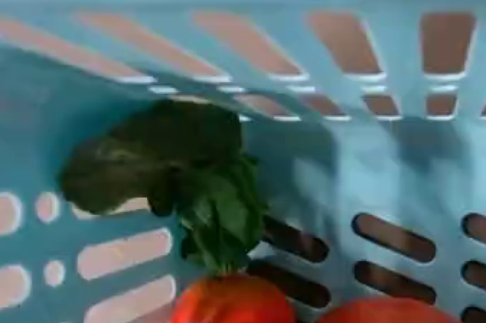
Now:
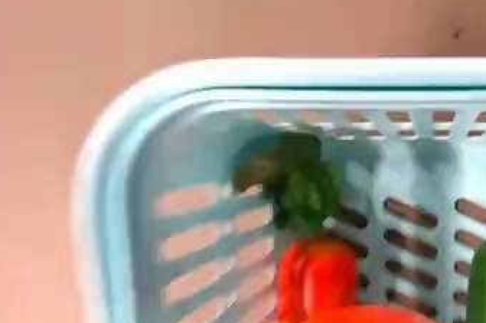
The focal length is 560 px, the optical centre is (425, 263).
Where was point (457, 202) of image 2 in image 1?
[467, 218]
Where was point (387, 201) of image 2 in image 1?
[357, 217]
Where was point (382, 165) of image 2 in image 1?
[349, 161]
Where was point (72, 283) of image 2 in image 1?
out of view
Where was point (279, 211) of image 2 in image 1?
[182, 235]
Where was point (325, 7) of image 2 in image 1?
out of view
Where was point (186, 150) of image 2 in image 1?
out of view
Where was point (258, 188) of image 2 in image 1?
[140, 199]
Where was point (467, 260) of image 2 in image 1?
out of view
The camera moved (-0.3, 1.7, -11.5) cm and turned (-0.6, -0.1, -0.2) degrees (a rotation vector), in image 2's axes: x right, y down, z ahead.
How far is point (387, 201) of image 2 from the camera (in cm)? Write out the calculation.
Match in image 1: (357, 217)
Lens distortion: small
Corrected for the turn = (357, 217) rotated by (0.6, 0.1, 0.2) degrees = (358, 211)
Shift in x = 358 − 387 = -29 px
Pixels from centre = 358 − 425 = -67 px
Depth = (focal length × move right − pixels from centre × move ahead) / shift = (560 × (-0.3) − (-67) × (-11.5)) / (-29) = (-168 − 770.5) / (-29) = -938.5 / (-29) = 32.4 cm
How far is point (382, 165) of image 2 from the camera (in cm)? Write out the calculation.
Match in image 1: (349, 161)
Lens distortion: small
Corrected for the turn = (349, 161) rotated by (0.6, 0.1, 0.2) degrees = (350, 155)
Shift in x = 350 − 382 = -32 px
Pixels from centre = 350 − 425 = -75 px
Depth = (focal length × move right − pixels from centre × move ahead) / shift = (560 × (-0.3) − (-75) × (-11.5)) / (-32) = (-168 − 862.5) / (-32) = -1030.5 / (-32) = 32.2 cm
